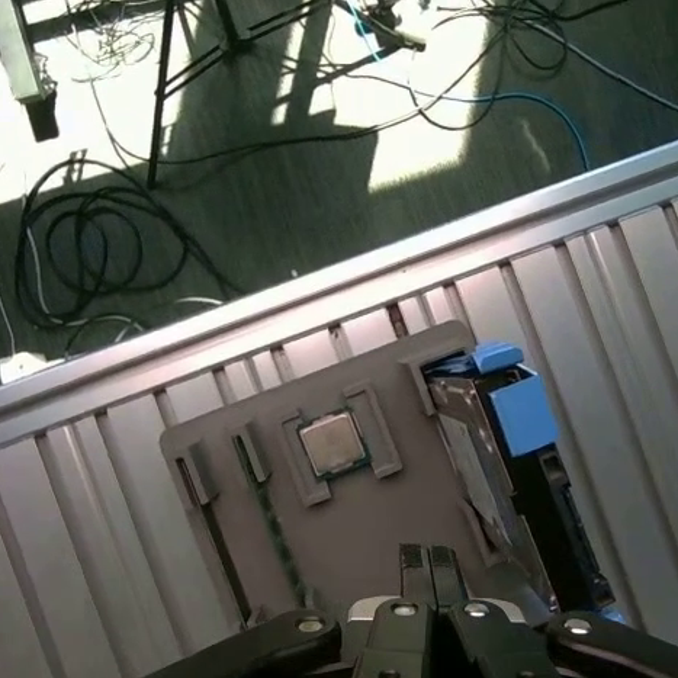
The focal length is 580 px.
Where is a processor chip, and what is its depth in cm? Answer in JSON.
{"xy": [333, 444], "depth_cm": 35.2}
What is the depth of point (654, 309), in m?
0.385
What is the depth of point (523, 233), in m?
0.384
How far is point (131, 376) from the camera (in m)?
0.369
